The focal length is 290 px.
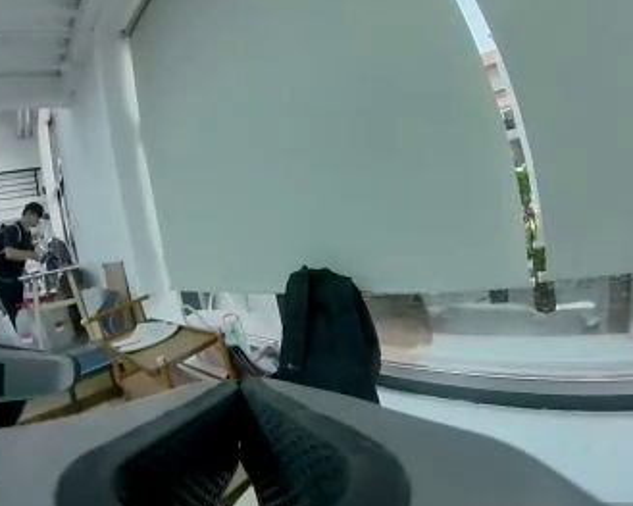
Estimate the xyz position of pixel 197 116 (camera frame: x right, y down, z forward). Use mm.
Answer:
(-530, -635, 1171)

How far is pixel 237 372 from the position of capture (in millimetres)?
1011

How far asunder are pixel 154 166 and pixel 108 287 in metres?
1.273

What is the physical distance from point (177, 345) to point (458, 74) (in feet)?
3.922

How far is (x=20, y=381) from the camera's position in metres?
0.104

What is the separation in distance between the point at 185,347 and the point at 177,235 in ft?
2.528

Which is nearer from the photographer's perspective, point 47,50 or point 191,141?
point 191,141

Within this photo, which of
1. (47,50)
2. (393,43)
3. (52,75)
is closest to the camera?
(393,43)

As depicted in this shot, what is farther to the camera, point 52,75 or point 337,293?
point 52,75

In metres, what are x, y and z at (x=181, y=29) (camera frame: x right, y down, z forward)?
(-0.612, -1.107, 1.089)

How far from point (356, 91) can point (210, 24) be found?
795 mm

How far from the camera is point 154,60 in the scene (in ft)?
4.167

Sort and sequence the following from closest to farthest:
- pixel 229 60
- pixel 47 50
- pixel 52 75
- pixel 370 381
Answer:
pixel 370 381, pixel 229 60, pixel 47 50, pixel 52 75

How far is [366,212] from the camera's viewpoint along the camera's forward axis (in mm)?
858

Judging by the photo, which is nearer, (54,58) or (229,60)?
(229,60)

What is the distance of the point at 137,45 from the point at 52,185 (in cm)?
626.6

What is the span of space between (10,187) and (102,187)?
7051 millimetres

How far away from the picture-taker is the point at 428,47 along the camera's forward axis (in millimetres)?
632

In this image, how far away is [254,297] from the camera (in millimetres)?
1291

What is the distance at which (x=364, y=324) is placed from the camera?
859 mm

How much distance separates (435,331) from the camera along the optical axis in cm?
129.3

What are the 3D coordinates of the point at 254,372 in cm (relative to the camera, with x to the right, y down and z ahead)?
(-20.7, 43.1, 99.2)

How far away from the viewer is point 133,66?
4.650ft
